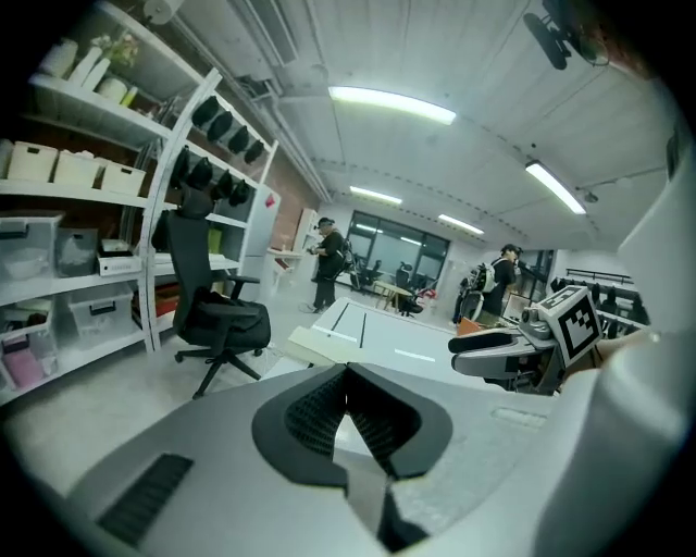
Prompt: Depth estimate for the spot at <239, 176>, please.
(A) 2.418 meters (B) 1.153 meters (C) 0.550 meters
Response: (B) 1.153 meters

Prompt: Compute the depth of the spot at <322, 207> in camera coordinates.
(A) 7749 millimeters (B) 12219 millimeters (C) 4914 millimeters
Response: (C) 4914 millimeters

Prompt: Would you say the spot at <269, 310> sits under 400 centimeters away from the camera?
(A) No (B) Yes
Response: (B) Yes

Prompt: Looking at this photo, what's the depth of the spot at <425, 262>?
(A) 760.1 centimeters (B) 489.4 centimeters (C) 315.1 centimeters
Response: (B) 489.4 centimeters

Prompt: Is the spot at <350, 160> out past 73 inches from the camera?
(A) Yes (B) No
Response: (A) Yes

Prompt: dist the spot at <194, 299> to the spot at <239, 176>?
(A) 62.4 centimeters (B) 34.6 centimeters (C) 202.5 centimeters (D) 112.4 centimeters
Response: (D) 112.4 centimeters

